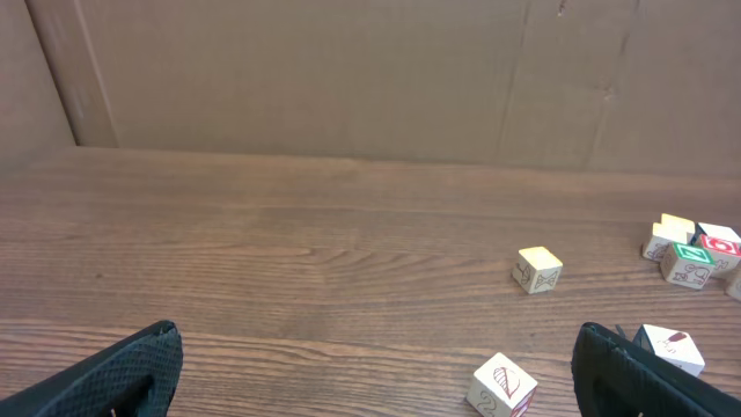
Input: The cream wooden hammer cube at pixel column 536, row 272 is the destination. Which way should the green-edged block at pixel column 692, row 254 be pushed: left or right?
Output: left
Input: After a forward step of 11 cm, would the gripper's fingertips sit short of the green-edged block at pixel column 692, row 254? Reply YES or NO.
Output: YES
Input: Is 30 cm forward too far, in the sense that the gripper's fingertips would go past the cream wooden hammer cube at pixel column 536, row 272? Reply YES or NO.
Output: YES
